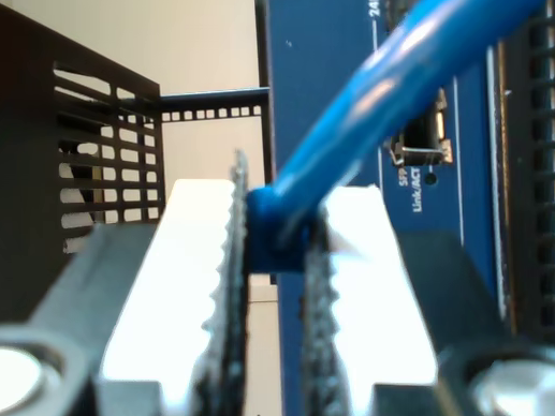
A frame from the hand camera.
distance from the surface at (x=30, y=99) to the surface at (x=404, y=143) (cm)?
Answer:
27 centimetres
Is the surface at (x=443, y=161) or the surface at (x=30, y=99) the nearer one?
Answer:
The surface at (x=443, y=161)
Distance of the surface at (x=144, y=103) from camera < 30 centimetres?
Answer:
Nope
Is the distance from the camera to the surface at (x=155, y=183) greater than the distance to the surface at (x=290, y=119)?
Answer:
Yep
In this picture, how far from the camera is the surface at (x=312, y=55) (cm)?
Answer:
14 centimetres
What's the distance from my viewpoint to the surface at (x=404, y=143) (cm)?
Answer:
14 centimetres
